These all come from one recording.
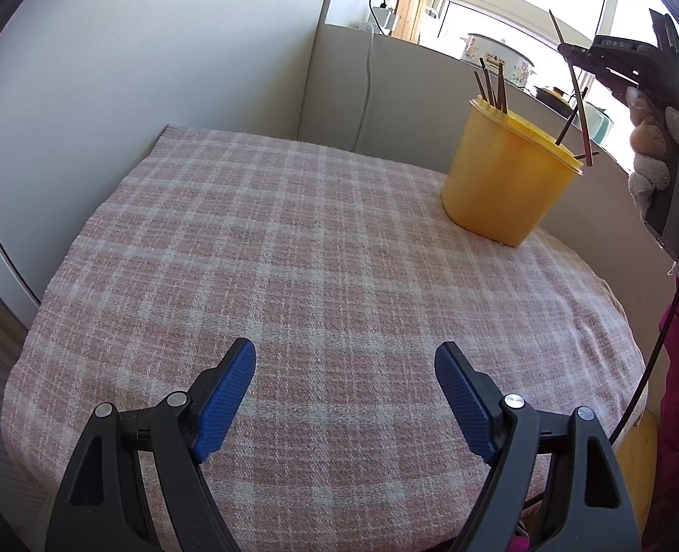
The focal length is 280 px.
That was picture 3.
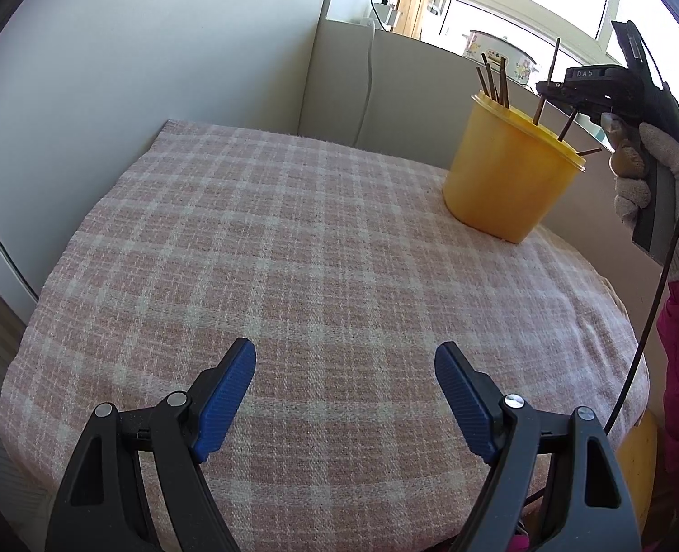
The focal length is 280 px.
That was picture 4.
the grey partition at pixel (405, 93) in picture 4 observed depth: 41.9 centimeters
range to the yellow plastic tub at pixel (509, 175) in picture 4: 22.9 centimeters
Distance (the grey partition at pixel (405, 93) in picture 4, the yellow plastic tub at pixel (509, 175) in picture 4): 30.3 centimeters
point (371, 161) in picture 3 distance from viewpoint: 35.1 centimeters
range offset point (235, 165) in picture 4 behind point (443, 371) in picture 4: 16.8 centimeters
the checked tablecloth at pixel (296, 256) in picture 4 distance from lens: 20.7 centimeters
